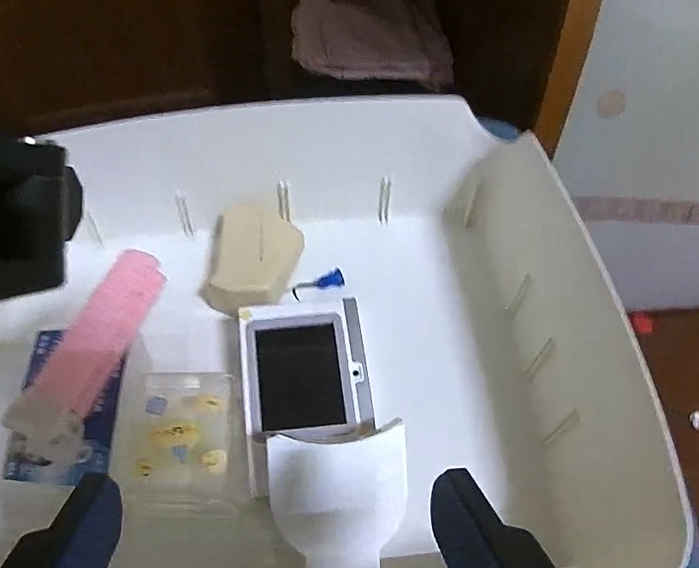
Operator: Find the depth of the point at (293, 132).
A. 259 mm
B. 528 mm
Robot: A. 259 mm
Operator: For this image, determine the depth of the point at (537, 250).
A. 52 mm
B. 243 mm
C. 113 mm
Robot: B. 243 mm
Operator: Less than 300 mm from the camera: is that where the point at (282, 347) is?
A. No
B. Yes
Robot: B. Yes
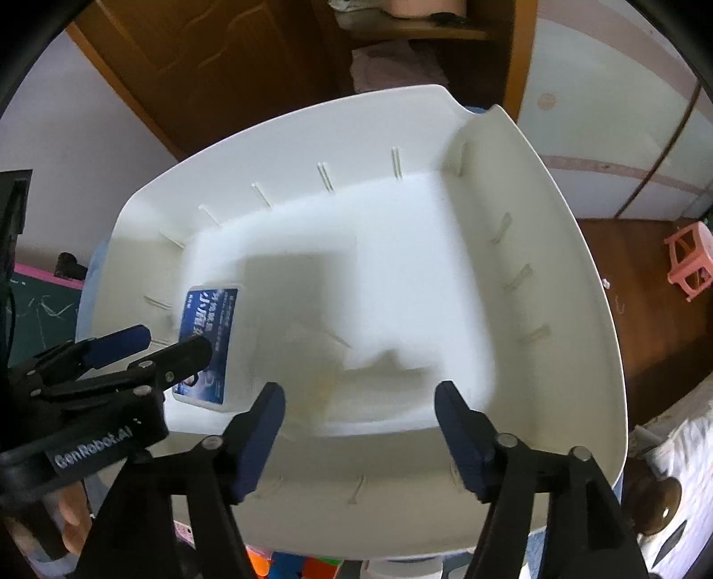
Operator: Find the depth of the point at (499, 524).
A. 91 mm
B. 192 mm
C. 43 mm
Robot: C. 43 mm
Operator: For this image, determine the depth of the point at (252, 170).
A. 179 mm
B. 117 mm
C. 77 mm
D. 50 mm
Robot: A. 179 mm
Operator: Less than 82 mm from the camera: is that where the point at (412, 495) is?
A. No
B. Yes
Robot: A. No
